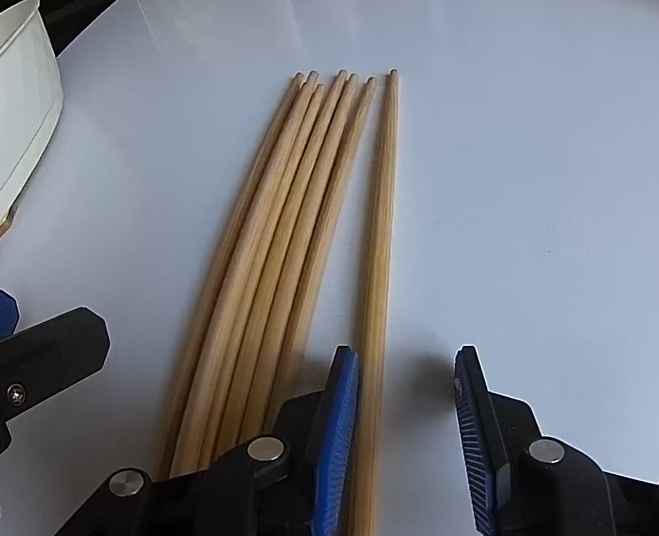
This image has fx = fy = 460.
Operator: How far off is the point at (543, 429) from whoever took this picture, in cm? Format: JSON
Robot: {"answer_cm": 11.1}
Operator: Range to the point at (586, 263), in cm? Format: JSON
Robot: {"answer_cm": 13.4}
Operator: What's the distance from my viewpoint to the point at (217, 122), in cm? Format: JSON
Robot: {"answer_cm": 21.9}
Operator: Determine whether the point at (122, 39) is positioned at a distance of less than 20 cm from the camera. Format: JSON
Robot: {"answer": false}
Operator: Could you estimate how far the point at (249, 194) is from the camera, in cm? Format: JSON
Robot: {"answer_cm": 18.1}
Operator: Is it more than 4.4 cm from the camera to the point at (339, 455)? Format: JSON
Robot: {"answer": true}
